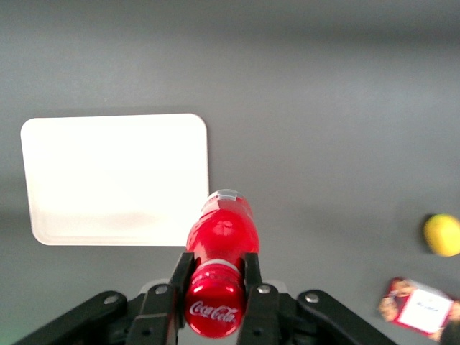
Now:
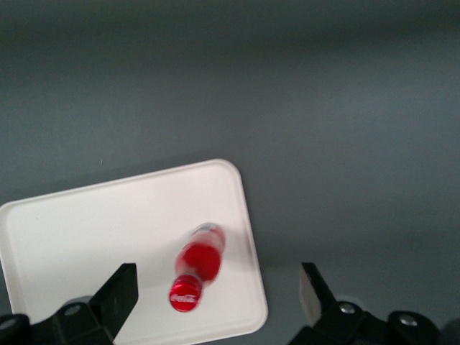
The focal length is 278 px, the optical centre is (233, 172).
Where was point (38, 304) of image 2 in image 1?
[48, 196]
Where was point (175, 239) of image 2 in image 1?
[150, 168]
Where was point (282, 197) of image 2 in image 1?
[234, 152]
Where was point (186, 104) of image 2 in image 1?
[174, 67]
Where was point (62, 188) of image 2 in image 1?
[74, 115]
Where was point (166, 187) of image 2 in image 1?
[150, 128]
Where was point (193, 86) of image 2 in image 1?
[182, 54]
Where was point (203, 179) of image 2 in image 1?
[178, 127]
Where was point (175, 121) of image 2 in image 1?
[164, 79]
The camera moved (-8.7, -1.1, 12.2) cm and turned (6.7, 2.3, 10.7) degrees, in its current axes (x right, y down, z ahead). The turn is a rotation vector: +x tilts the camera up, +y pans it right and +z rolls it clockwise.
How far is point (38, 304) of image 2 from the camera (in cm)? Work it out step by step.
Match in image 1: (48, 196)
Lens distortion: small
Corrected for the turn = (48, 196) rotated by (-6.7, -2.3, -10.7) degrees = (38, 267)
Shift in y = 267 − 304 = -37 px
Pixels from centre = 267 − 172 = 95 px
Depth = (focal length × move down − pixels from centre × move ahead) / shift = (278 × (-1.1) − 95 × 12.2) / (-37) = (-305.8 − 1159) / (-37) = -1464.8 / (-37) = 39.6 cm
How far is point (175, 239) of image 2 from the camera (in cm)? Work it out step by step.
Match in image 1: (150, 168)
Lens distortion: small
Corrected for the turn = (150, 168) rotated by (-6.7, -2.3, -10.7) degrees = (141, 218)
Shift in x = 141 − 175 = -34 px
Pixels from centre = 141 − 233 = -92 px
Depth = (focal length × move right − pixels from centre × move ahead) / shift = (278 × (-8.7) − (-92) × 12.2) / (-34) = (-2418.6 − (-1122.4)) / (-34) = -1296.2 / (-34) = 38.1 cm
